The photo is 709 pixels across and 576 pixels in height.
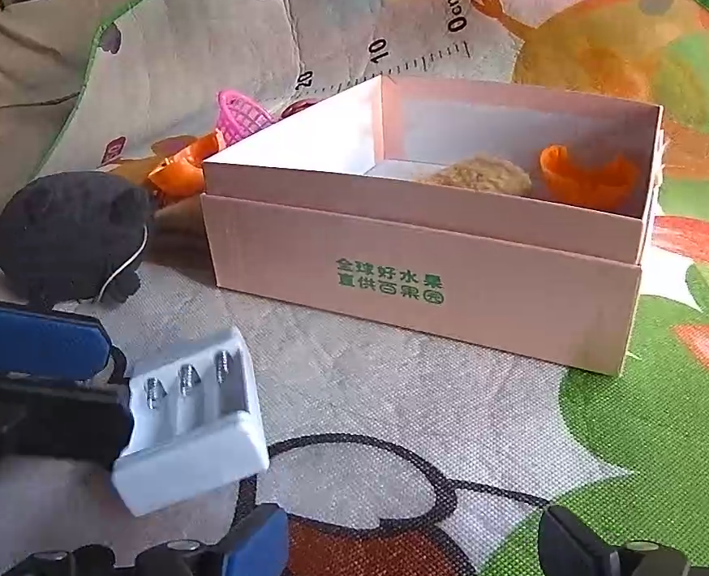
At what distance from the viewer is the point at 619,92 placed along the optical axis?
19.49 inches

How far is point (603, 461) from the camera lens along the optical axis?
7.48 inches

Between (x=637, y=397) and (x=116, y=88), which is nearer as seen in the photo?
(x=637, y=397)

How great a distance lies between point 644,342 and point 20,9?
1.746m

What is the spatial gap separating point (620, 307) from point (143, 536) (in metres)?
0.187

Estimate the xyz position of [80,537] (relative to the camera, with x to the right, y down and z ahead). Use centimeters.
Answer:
(-9.7, 8.2, 18.1)

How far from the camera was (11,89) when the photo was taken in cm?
143.5

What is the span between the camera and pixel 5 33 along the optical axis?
1.396 meters

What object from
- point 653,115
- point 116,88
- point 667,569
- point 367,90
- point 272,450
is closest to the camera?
point 667,569

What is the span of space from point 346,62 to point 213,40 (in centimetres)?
21.2

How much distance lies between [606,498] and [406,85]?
318 mm

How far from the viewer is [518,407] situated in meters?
0.217

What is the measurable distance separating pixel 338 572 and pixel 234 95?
368 mm

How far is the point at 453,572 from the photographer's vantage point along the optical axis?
0.526 ft

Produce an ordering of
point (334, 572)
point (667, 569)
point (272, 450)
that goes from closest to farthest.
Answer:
point (667, 569), point (334, 572), point (272, 450)

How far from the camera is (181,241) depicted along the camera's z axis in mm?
351

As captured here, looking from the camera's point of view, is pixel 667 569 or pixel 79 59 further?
pixel 79 59

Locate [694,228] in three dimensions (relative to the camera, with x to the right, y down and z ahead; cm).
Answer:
(21.1, -4.3, 33.6)

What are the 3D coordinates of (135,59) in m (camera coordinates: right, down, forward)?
(-0.331, -0.349, 0.824)

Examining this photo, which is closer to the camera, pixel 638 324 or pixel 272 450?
pixel 272 450

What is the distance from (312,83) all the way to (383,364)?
52.1cm

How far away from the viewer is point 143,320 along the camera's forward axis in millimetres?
295

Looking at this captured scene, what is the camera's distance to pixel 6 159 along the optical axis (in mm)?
959
